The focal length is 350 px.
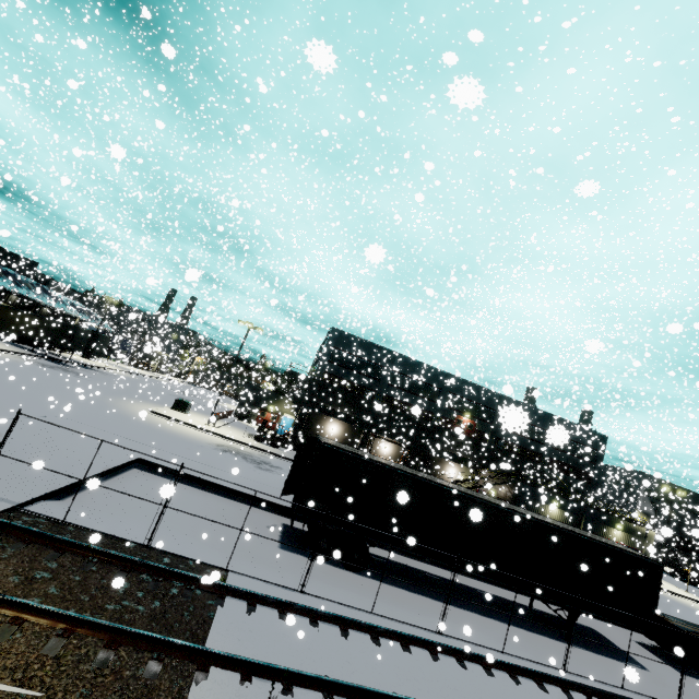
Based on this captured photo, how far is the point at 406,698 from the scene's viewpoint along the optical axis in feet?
21.0

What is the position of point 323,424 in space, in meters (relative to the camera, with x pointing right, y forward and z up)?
(-3.09, 42.09, -9.01)

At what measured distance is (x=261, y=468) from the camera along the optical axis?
23.5 meters

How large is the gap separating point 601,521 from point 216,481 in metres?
41.9

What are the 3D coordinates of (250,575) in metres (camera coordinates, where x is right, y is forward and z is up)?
(-2.66, 9.41, -6.07)

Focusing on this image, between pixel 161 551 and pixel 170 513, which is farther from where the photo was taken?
pixel 170 513

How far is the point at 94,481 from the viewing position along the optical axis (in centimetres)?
502

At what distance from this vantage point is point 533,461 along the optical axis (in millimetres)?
42594

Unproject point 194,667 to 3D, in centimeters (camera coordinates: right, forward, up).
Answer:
(-250, 566, -516)

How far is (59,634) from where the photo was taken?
532 cm

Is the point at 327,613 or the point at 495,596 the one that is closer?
the point at 327,613

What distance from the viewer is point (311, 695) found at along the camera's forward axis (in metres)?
5.95

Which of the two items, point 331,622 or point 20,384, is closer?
point 331,622

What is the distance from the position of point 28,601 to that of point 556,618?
64.2 feet

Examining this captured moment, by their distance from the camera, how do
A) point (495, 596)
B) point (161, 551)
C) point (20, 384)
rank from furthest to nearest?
point (20, 384) → point (495, 596) → point (161, 551)

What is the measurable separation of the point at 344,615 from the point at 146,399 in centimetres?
3418

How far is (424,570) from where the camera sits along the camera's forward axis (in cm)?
1577

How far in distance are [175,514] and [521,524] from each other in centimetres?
1310

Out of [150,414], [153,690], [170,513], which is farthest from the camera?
[150,414]

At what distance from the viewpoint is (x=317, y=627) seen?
7879 mm

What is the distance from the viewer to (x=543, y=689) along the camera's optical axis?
8734mm

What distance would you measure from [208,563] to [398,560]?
9686 millimetres

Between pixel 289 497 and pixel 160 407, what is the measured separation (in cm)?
1953
